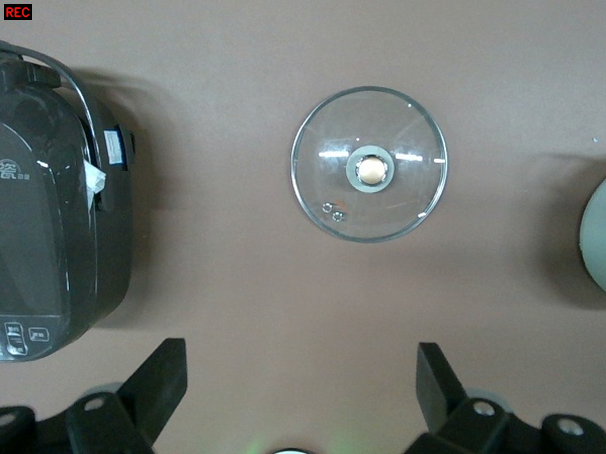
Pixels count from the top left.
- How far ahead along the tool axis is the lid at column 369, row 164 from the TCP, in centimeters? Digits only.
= 40.6
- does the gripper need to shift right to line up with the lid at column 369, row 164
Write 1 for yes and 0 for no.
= 1
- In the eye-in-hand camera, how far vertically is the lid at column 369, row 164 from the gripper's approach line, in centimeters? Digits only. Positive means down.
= -10.0
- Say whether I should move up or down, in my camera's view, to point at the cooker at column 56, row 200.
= up
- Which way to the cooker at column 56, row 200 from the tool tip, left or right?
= left
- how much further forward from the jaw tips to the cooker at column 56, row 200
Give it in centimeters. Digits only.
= 27.2
